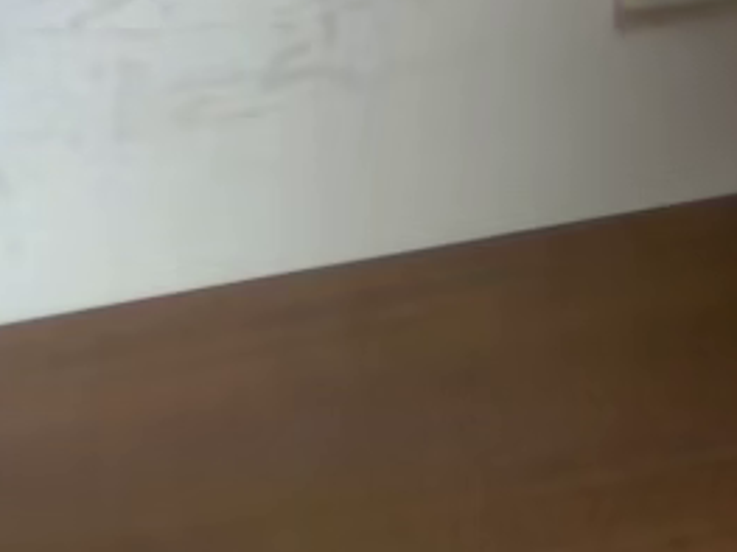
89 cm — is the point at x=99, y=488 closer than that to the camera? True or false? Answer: True
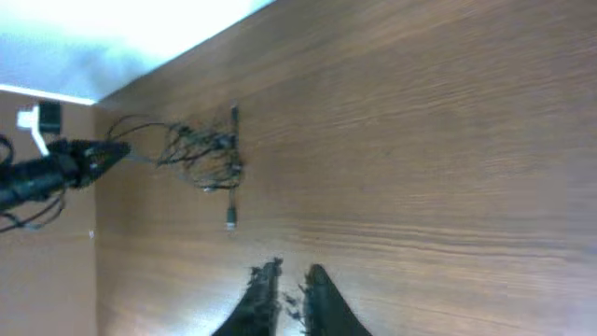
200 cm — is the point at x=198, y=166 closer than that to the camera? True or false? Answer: True
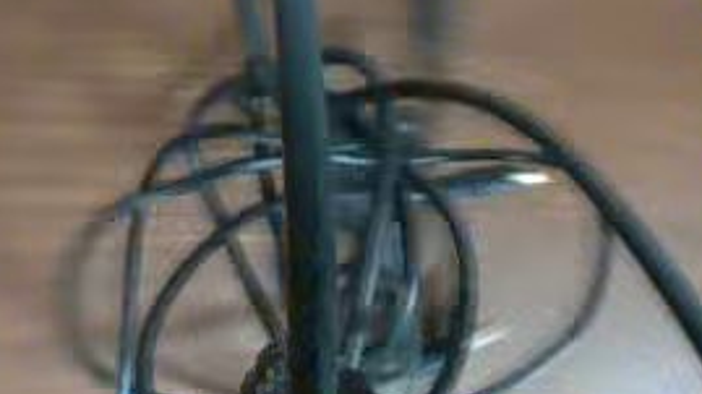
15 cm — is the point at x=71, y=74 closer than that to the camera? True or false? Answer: False
